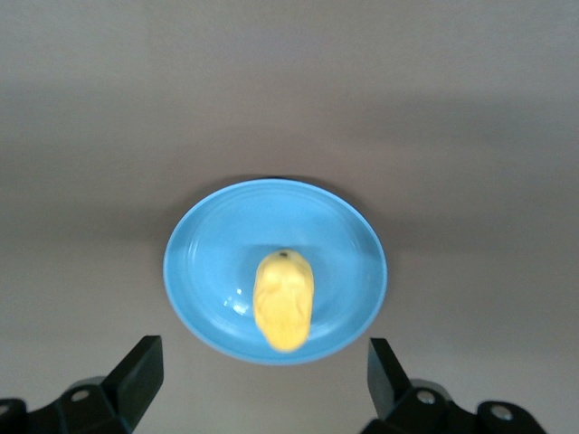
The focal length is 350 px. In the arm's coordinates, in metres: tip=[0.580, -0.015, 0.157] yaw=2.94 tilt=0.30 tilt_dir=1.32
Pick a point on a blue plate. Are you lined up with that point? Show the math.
Blue plate: pixel (250, 219)
Going straight down, the gripper lands at: (280, 214)
Offset right in the picture ≈ -0.027 m
Offset up in the picture ≈ -0.004 m
Picture right, in the arm's axes = (cos(yaw), sin(yaw)) = (cos(2.94), sin(2.94)) = (-0.980, 0.200)
Picture up, in the arm's axes = (-sin(yaw), cos(yaw)) = (-0.200, -0.980)
Move = offset right × picture right + offset up × picture up = -0.027 × (-0.980, 0.200) + (-0.004) × (-0.200, -0.980) = (0.027, -0.001) m
Goal = tip + move = (0.580, -0.015) + (0.027, -0.001) = (0.607, -0.016) m
Distance to move = √(0.027² + (-0.001)²) = 0.027 m
Lined up (within 0.02 m)? 0.027 ≥ 0.02, so no
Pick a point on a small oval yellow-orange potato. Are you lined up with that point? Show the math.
Small oval yellow-orange potato: pixel (284, 276)
Going straight down, the gripper lands at: (280, 214)
Offset right in the picture ≈ 0.004 m
Offset up in the picture ≈ -0.038 m
Picture right, in the arm's axes = (cos(yaw), sin(yaw)) = (cos(2.94), sin(2.94)) = (-0.980, 0.200)
Picture up, in the arm's axes = (-sin(yaw), cos(yaw)) = (-0.200, -0.980)
Move = offset right × picture right + offset up × picture up = 0.004 × (-0.980, 0.200) + (-0.038) × (-0.200, -0.980) = (0.004, 0.038) m
Goal = tip + move = (0.580, -0.015) + (0.004, 0.038) = (0.584, 0.023) m
Distance to move = √(0.004² + 0.038²) = 0.038 m
Lined up (within 0.02 m)? 0.038 ≥ 0.02, so no
